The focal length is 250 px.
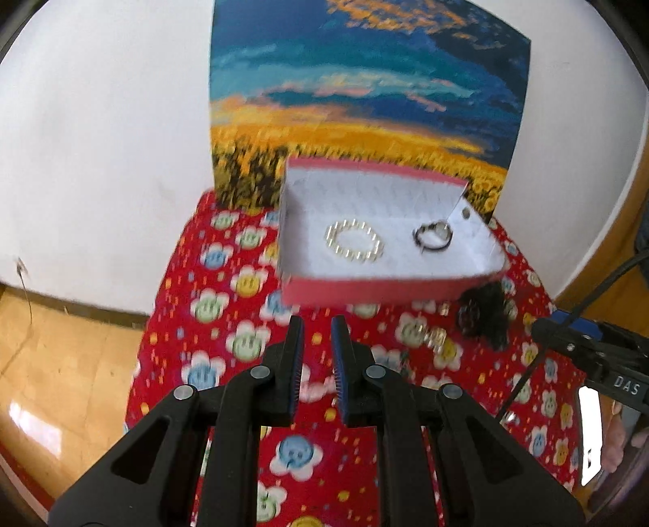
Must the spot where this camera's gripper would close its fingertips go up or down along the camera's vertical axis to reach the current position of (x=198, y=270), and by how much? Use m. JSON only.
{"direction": "up", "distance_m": 0.022}

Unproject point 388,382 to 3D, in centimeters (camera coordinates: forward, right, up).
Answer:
(7.2, 2.3, -4.0)

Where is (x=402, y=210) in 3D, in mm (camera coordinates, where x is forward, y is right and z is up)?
(379, 138, 78)

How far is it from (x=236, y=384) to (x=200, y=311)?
0.188 m

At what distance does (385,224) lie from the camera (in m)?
0.364

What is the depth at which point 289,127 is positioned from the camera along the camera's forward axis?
0.982 ft

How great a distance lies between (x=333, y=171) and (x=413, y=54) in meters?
0.211

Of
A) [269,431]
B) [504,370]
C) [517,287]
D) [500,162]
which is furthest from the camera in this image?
[500,162]

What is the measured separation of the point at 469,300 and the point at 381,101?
27.4 centimetres

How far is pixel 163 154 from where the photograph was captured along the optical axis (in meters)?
0.346

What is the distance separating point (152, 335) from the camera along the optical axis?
0.207 meters

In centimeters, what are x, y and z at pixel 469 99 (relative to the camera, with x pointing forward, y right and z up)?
(26.9, 23.0, 24.1)

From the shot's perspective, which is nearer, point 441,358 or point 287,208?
point 441,358

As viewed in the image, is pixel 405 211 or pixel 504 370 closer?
pixel 504 370

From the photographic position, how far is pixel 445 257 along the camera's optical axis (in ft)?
1.063

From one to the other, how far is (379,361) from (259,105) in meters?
0.331

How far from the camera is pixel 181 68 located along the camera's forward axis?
0.829 feet

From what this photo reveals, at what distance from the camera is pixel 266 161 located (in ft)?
1.075

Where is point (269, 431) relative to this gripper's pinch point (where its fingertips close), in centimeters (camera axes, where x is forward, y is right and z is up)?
(3.4, -3.8, -10.4)

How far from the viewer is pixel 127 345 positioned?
695 millimetres

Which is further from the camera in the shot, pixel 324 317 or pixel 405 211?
pixel 405 211

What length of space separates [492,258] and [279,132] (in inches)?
13.46

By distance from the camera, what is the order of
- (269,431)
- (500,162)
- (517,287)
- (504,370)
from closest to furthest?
(269,431)
(504,370)
(517,287)
(500,162)

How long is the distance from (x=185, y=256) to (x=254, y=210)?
0.130 meters

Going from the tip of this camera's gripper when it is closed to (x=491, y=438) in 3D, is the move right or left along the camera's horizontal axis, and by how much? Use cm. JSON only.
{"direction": "right", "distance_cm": 4.8}

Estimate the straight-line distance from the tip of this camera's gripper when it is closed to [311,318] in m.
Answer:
0.117

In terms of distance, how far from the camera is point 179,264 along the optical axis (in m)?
0.277
